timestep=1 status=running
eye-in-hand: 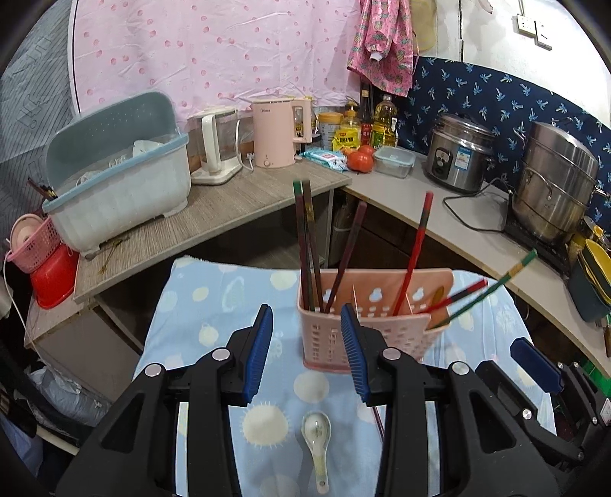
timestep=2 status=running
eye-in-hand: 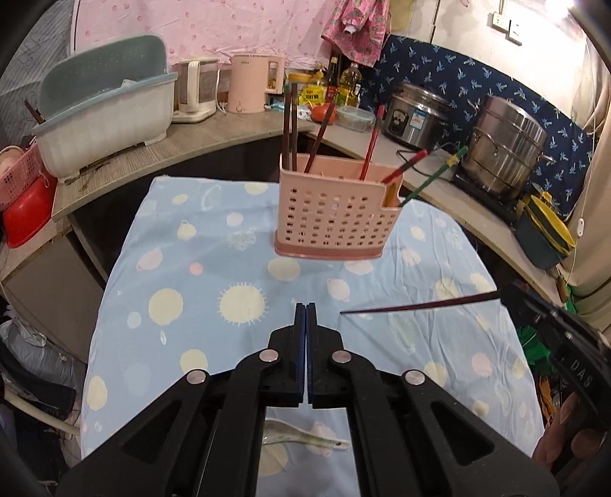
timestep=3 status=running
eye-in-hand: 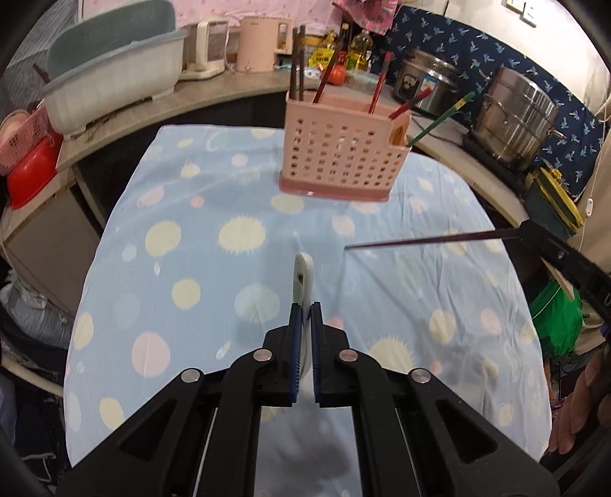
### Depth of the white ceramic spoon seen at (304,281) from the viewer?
11.4 cm.

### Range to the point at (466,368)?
21.7 cm.

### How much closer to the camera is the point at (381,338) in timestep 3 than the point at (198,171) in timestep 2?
32.2 cm.

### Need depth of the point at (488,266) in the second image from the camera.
60.6 cm.

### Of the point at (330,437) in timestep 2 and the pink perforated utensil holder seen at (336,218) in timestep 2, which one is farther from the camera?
The pink perforated utensil holder seen at (336,218) in timestep 2.

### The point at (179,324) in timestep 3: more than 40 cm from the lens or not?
No.

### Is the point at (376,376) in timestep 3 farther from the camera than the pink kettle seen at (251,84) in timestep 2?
No.

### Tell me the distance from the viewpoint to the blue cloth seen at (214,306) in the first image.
37.2 cm.

